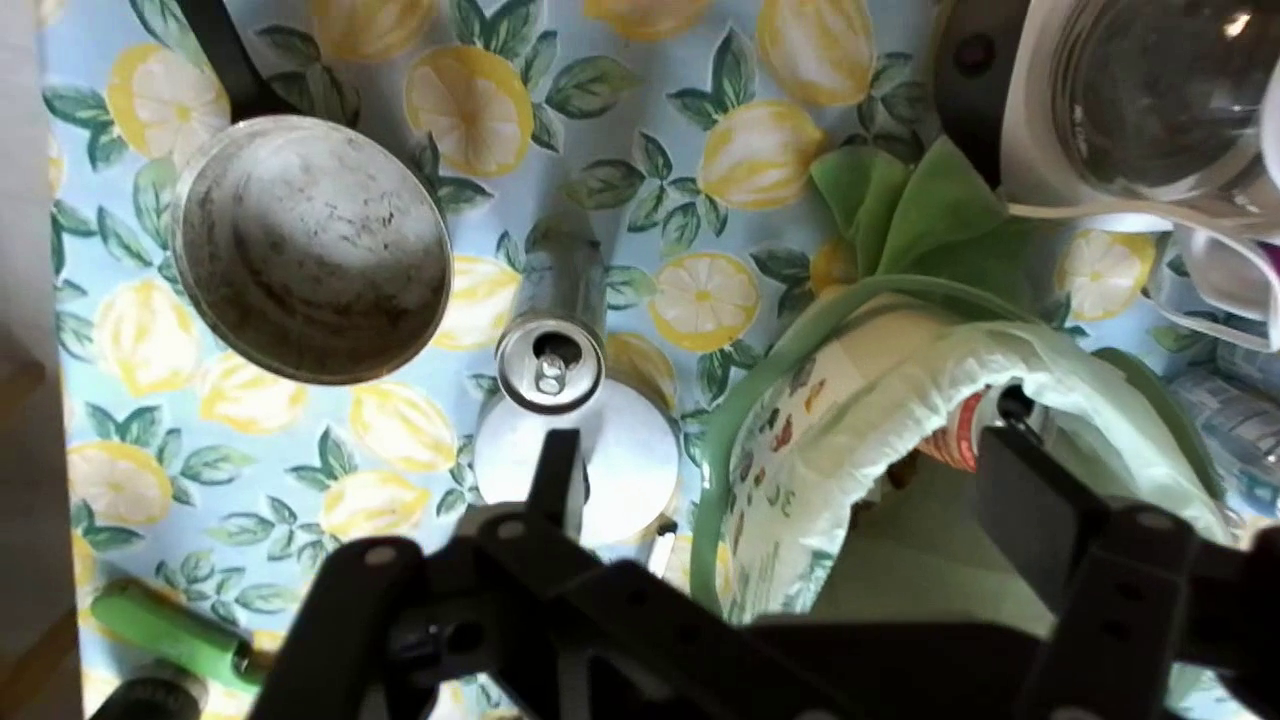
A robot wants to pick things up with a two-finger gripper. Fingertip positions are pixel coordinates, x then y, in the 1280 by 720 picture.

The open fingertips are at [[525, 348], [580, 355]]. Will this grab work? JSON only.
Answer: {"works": false, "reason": "too_narrow"}

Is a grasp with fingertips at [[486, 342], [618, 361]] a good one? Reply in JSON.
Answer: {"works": true}

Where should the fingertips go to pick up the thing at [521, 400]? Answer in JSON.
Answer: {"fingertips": [[480, 334], [625, 360]]}

